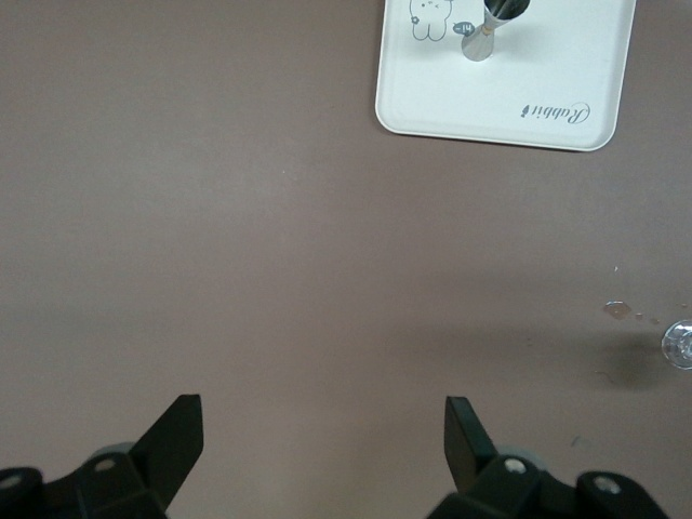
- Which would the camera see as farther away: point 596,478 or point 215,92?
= point 215,92
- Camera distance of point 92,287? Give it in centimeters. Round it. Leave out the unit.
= 59
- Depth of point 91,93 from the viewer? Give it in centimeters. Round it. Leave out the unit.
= 56
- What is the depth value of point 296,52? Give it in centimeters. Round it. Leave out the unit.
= 54
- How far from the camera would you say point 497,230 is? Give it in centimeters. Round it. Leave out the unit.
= 56
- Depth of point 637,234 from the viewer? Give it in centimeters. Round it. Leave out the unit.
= 55
